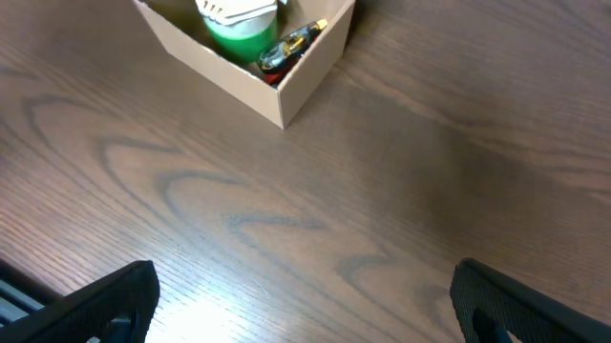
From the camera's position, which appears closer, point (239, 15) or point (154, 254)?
point (239, 15)

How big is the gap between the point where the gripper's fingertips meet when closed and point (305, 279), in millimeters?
264

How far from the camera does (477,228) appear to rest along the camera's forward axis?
1.184ft

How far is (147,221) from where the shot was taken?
35.7 cm

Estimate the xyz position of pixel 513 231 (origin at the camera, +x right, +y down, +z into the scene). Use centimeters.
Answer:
(24.7, 7.2, 36.1)

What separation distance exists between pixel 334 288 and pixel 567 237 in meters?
0.280

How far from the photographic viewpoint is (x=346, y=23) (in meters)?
0.339

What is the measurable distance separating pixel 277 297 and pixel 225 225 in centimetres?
10.0

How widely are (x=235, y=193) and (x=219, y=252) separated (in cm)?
6.9

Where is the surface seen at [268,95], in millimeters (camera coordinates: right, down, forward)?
(-34, -75, 311)

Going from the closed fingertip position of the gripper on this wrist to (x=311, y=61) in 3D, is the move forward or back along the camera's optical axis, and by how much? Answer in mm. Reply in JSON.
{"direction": "forward", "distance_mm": 225}

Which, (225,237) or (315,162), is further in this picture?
(315,162)

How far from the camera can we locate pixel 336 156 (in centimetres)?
37.9

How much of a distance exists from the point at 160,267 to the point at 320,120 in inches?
9.97

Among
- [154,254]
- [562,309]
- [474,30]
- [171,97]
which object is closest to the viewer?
[562,309]

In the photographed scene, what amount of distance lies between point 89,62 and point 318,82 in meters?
0.304

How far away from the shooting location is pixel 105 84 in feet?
1.305

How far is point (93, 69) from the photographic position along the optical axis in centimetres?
40.3

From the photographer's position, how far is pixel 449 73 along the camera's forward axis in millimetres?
409

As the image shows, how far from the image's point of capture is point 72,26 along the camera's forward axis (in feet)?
1.371

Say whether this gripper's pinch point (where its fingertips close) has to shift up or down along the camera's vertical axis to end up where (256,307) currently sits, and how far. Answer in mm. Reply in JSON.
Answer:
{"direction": "down", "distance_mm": 115}

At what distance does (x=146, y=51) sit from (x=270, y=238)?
29.7cm

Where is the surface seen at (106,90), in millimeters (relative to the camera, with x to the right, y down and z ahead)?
(-253, -102, 396)

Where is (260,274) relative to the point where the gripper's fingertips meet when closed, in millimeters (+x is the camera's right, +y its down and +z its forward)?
(-47, 82, 250)

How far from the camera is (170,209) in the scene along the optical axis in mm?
361

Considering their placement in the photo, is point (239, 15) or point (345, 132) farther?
point (345, 132)

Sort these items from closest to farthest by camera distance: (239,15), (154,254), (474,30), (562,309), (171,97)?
(562,309)
(239,15)
(154,254)
(171,97)
(474,30)
